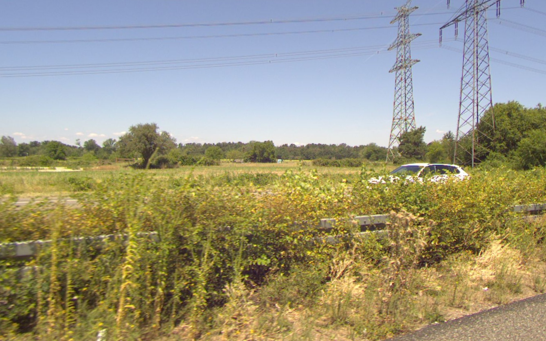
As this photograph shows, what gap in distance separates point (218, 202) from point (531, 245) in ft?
15.1

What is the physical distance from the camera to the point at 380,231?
4711 millimetres

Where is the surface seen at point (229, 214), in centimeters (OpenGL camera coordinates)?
(-43, -42, -405)

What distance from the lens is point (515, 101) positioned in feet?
254

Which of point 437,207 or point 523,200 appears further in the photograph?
point 523,200

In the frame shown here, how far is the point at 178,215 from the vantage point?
3422 mm

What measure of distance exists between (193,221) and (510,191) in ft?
17.1

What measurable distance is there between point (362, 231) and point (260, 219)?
1.38m

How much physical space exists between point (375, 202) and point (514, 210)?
283 centimetres

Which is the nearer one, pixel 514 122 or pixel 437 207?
pixel 437 207

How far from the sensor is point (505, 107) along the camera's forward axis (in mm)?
74865

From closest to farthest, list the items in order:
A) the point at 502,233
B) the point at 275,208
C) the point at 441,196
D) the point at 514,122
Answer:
the point at 275,208 → the point at 441,196 → the point at 502,233 → the point at 514,122

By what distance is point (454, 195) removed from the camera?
5.17 m

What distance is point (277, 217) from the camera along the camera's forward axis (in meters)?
3.94

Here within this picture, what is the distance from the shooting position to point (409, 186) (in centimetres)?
516

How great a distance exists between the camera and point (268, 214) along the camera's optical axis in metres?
4.24

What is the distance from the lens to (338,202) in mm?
4720

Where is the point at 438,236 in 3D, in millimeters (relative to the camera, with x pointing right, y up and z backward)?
(2166, -821, -5262)

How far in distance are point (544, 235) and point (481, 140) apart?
77.5m

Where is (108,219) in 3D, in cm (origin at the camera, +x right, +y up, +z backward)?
(-141, -40, -347)

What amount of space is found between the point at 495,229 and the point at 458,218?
675mm

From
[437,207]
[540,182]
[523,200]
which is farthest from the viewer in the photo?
[540,182]

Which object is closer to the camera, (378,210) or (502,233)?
(378,210)
